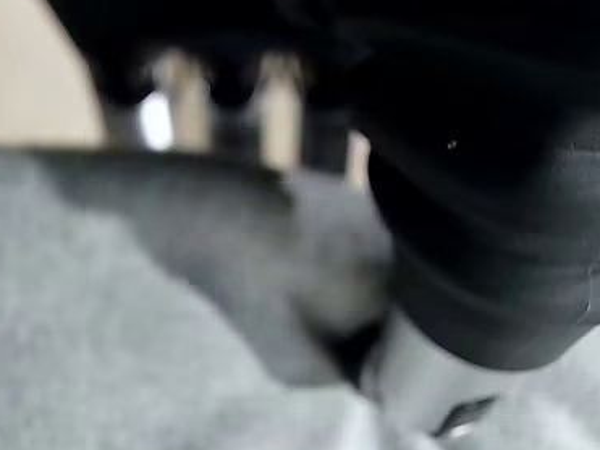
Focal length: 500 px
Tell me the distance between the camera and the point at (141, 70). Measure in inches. 4.2
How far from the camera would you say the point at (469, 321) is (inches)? 2.8
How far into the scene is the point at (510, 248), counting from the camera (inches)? 2.5
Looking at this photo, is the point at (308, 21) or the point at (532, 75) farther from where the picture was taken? point at (308, 21)
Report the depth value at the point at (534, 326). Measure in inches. 2.6
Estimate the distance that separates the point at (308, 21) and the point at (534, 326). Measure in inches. 2.2
